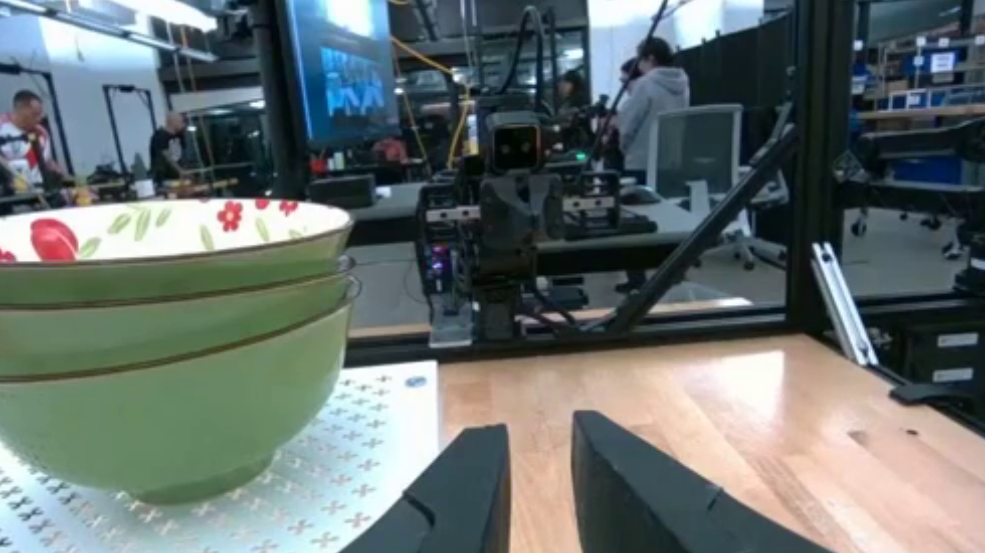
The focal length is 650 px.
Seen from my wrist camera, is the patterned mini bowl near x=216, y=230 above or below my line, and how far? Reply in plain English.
Move 0.4 cm up.
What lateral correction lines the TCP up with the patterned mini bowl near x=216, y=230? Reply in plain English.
Estimate: 10.5 cm left.
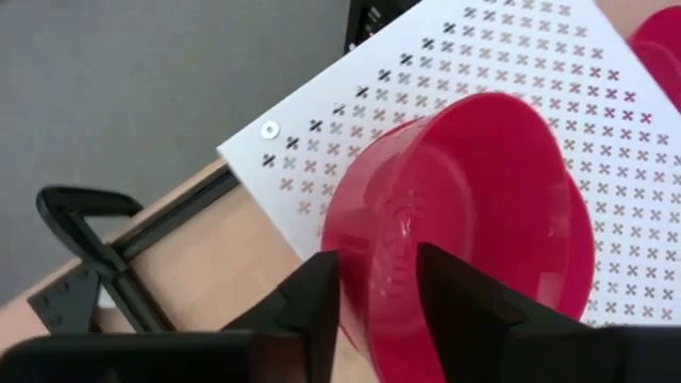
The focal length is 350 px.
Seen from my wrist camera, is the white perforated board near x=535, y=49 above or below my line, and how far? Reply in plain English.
Move 6.7 cm up.
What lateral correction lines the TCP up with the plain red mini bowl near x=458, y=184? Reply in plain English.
Estimate: 4.2 cm right.
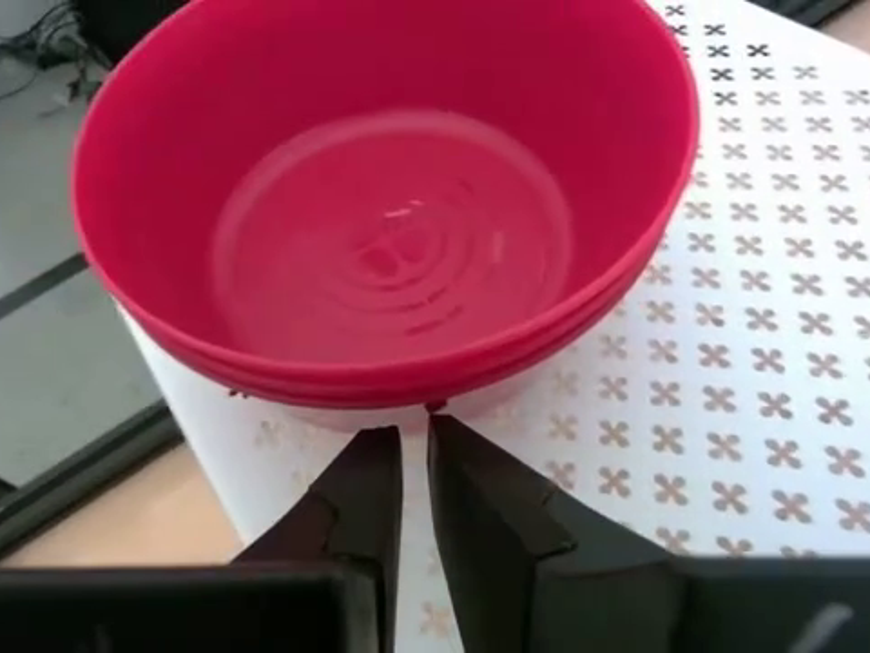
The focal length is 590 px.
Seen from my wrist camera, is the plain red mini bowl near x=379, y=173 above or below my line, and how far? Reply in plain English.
Move 4.3 cm up.
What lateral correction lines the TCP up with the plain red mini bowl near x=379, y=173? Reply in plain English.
Estimate: 0.3 cm left.
